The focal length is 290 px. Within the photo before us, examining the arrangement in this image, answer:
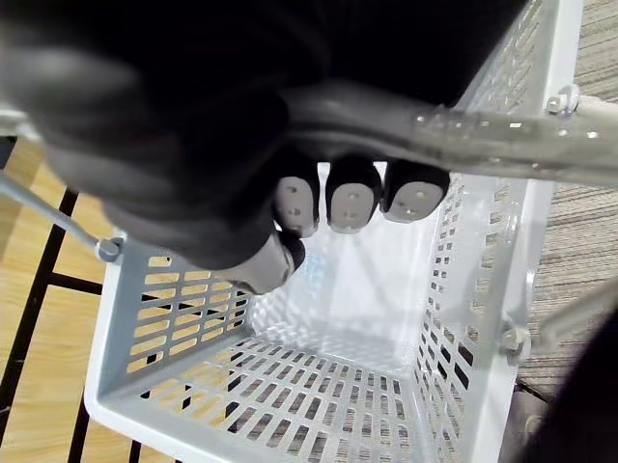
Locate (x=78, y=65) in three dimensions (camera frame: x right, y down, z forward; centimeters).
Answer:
(-3.0, -2.4, 3.9)

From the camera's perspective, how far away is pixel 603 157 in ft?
0.186

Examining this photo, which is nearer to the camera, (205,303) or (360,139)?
(360,139)

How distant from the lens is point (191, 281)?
0.884 feet

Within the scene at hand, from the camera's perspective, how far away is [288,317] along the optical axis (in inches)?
14.35

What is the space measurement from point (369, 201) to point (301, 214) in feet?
0.074

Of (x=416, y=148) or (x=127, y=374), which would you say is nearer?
(x=416, y=148)

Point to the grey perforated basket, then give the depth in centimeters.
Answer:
(182, 318), 27.8 centimeters

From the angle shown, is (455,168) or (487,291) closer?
(455,168)

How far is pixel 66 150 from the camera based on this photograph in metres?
0.049

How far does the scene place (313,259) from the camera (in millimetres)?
360

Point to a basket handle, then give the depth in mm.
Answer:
(493,134), 59 mm

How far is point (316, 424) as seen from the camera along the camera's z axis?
0.224 m

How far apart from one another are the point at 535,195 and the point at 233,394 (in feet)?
0.810

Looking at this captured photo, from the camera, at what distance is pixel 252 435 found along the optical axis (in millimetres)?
209

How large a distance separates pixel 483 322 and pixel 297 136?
0.145 m

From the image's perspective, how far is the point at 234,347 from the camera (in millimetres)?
322

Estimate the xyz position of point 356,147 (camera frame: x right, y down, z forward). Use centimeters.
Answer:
(1.3, -2.3, 6.9)
